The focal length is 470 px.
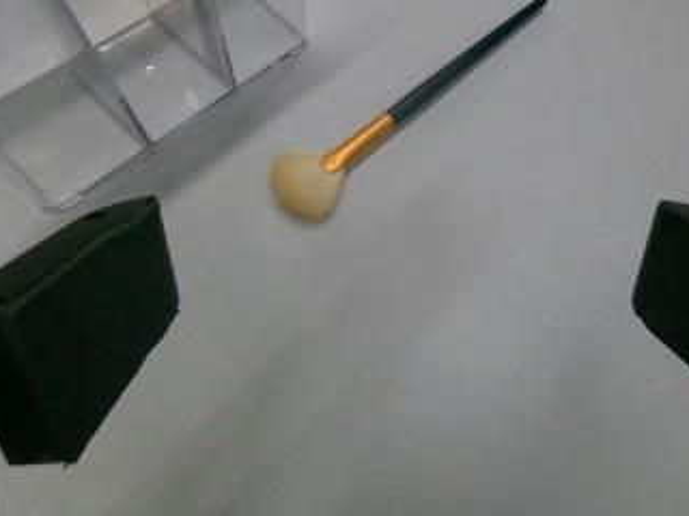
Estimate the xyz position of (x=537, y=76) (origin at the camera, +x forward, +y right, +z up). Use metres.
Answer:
(0.206, 0.088, 0.083)

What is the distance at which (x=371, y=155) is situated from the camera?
189mm

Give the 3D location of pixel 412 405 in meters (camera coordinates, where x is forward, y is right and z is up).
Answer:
(0.154, 0.023, -0.049)

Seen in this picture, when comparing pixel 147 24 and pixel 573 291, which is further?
pixel 147 24

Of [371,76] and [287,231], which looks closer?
[287,231]

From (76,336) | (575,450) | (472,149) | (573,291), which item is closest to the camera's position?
(76,336)

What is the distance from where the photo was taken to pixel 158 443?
14.9cm

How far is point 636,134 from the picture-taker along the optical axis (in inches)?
7.70

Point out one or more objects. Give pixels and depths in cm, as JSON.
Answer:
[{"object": "brush", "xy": [397, 108], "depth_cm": 19.1}, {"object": "soft bristles", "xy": [306, 188], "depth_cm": 17.5}, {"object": "gold ferrule", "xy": [358, 142], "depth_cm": 18.4}]

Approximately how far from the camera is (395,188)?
18.4cm

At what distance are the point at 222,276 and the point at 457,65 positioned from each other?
13.4cm

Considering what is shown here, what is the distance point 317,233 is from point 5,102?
13.3 cm

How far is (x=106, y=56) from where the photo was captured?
20.1 centimetres

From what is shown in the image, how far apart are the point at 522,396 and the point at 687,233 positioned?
3.79 inches

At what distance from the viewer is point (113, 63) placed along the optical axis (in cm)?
20.0

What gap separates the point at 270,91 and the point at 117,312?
14.8 cm

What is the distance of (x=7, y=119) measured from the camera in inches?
7.41

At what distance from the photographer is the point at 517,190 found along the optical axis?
18.4 centimetres
